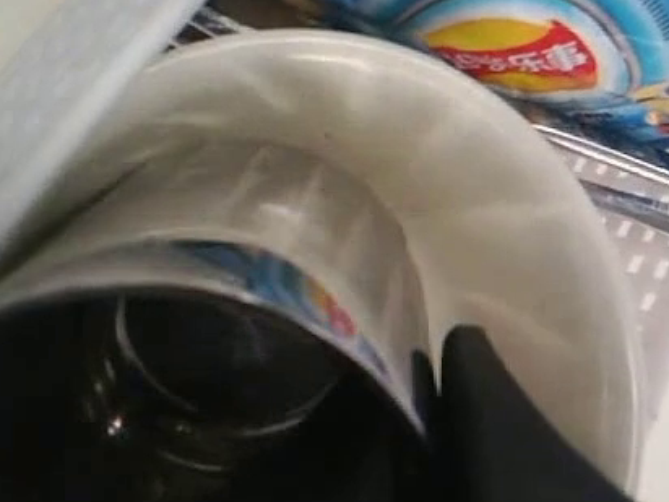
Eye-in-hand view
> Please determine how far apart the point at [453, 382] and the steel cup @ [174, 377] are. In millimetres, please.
Roughly 77 millimetres
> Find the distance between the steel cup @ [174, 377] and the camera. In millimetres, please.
Roughly 160 millimetres
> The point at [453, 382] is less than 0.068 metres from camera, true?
No
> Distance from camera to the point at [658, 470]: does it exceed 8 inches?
Yes
